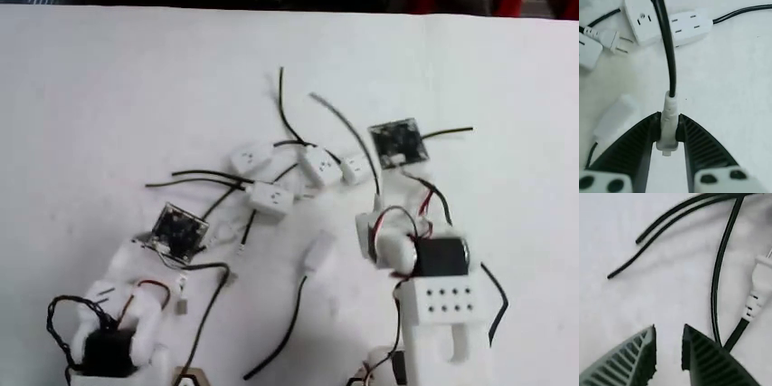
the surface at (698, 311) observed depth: 20.7 cm
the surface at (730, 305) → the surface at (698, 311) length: 2.3 cm
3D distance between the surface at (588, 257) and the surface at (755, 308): 15.9 cm
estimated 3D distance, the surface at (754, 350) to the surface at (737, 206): 10.2 cm
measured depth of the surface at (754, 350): 18.5 cm
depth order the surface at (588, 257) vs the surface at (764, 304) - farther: the surface at (588, 257)
